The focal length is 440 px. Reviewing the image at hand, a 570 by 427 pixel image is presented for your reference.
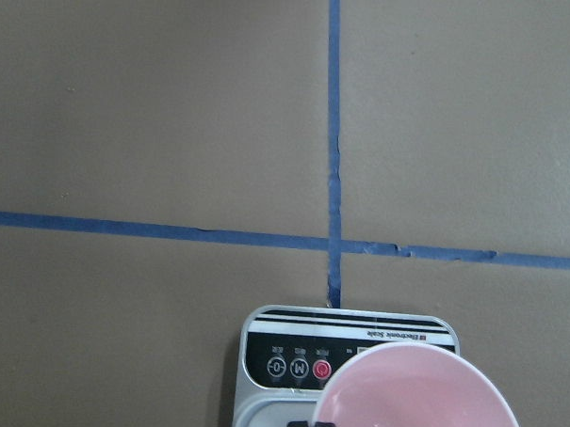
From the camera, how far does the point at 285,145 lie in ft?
1.147

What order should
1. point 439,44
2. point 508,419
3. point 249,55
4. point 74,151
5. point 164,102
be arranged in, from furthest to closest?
point 439,44 → point 249,55 → point 164,102 → point 74,151 → point 508,419

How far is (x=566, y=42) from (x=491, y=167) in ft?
0.577

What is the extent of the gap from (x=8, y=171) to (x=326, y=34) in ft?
0.913

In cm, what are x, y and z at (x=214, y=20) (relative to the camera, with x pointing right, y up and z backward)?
(-6.0, 16.6, -37.4)

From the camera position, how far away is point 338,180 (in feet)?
1.141

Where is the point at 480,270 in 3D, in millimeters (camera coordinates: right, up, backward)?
(153, -45, -344)

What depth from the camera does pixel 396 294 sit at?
32.7 centimetres

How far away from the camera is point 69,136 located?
0.323 metres

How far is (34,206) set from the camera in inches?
11.97

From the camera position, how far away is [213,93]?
13.89 inches

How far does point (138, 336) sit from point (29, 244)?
9.8 centimetres

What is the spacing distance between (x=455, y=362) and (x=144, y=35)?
33.0 cm

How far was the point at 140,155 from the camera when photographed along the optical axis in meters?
0.328

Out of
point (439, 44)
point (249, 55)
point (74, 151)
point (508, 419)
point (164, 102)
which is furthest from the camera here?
point (439, 44)

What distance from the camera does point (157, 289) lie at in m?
0.301

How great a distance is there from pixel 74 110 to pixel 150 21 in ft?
0.331

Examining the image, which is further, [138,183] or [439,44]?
[439,44]

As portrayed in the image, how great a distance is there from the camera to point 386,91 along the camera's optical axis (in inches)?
14.97

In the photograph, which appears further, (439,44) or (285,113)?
(439,44)

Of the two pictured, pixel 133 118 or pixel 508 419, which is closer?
pixel 508 419

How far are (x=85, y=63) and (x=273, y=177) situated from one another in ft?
0.570

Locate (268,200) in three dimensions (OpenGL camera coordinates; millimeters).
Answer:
(-12, 10, -333)
